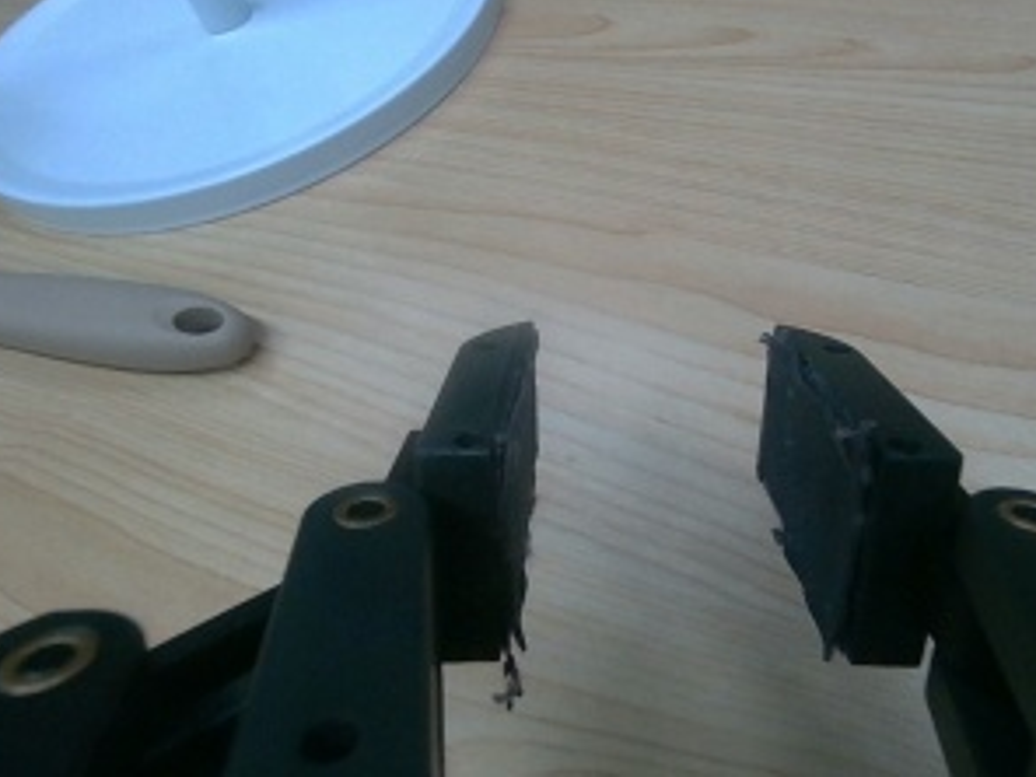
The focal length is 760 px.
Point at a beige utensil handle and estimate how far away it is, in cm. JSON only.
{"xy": [89, 320], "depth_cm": 19.5}
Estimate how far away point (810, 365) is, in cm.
9.1
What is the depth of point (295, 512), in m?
0.170
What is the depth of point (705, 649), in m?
0.139
